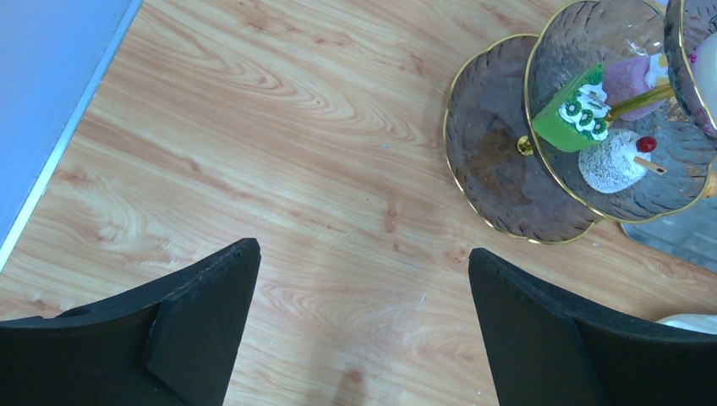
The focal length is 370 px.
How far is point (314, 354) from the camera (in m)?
0.375
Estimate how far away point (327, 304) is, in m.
0.381
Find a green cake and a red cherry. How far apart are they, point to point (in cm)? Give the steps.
Green cake: pixel (568, 124), depth: about 28.4 cm
Red cherry: pixel (646, 143), depth: about 29.0 cm
Difference across the image: about 6.8 cm
Depth difference = 29.0 - 28.4 = 0.6 cm
Straight-line distance = sqrt(difference across the image^2 + depth difference^2) = sqrt(6.8^2 + 0.6^2) = 6.8 cm
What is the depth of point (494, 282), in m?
0.119
